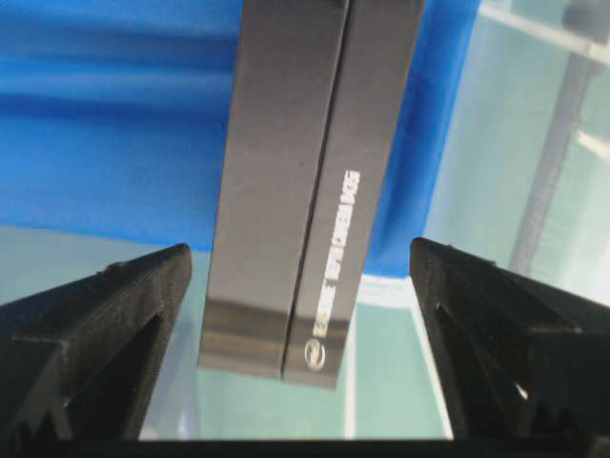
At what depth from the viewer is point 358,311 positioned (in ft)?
1.143

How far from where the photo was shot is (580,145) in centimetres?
21.7

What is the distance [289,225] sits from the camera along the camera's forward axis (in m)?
0.213

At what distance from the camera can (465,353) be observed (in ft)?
0.418

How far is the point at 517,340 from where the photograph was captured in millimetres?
97

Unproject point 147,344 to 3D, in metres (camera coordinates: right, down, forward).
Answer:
(-0.033, 0.023, 0.134)

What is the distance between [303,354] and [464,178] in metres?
0.142

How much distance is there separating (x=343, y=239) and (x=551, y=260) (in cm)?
7.1

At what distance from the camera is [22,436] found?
0.256 feet

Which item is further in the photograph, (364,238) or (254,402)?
(254,402)

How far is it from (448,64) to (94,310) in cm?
23.1

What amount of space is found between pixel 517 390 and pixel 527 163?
0.183 meters

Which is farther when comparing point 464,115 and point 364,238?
point 464,115

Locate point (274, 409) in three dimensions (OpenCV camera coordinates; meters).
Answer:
(-0.017, 0.106, 0.378)

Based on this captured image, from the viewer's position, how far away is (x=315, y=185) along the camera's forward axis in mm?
207

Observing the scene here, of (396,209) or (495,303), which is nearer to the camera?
(495,303)

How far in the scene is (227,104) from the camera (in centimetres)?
30.4
